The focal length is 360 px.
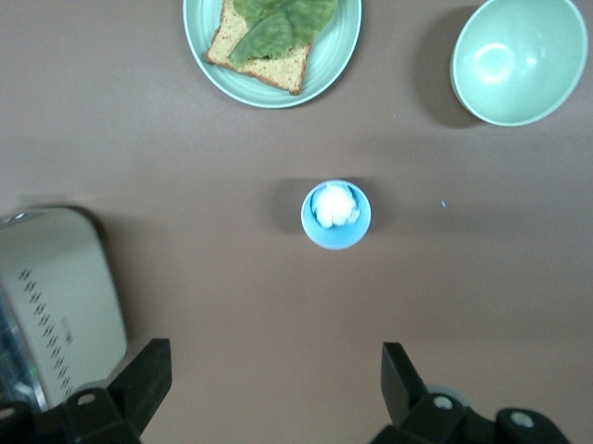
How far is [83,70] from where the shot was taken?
0.442 m

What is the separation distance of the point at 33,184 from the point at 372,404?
0.592 metres

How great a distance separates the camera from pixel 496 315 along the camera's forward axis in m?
0.514

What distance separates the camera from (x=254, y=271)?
0.510m

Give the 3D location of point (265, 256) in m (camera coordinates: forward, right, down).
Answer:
(0.503, -0.047, 0.043)

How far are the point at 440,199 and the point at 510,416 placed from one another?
0.405 meters

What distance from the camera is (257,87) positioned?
1.425ft

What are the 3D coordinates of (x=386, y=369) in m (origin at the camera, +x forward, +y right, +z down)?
(0.142, 0.035, 0.057)

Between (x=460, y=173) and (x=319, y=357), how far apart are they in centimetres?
33.3

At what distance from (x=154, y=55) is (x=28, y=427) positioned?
17.31 inches

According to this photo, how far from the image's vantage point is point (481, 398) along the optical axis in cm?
55.4

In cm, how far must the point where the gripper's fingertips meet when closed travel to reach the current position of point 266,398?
46.0

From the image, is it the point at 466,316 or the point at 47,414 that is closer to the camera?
the point at 47,414

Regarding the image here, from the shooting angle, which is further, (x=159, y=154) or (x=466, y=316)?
(x=466, y=316)

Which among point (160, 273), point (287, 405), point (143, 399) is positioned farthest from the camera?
point (287, 405)

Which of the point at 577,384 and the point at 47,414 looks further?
the point at 577,384

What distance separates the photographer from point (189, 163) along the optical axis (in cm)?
47.0

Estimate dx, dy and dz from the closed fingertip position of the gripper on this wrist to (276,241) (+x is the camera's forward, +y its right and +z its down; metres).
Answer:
(0.332, -0.021, -0.040)

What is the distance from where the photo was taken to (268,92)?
0.435 meters

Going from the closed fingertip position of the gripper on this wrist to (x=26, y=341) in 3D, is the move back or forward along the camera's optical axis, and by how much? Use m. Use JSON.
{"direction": "forward", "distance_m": 0.191}

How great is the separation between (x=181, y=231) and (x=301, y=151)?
0.200m

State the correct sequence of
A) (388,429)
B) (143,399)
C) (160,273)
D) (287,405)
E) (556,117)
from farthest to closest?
(287,405) > (160,273) > (556,117) > (143,399) > (388,429)

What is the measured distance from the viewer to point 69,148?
47.0 centimetres

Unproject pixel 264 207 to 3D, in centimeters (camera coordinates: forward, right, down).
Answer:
(48.3, -4.7, -2.5)

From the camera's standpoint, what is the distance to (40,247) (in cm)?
39.4

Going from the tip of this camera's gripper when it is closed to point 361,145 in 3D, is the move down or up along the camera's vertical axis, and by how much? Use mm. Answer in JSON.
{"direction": "up", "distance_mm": 164}

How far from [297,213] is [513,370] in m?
0.406
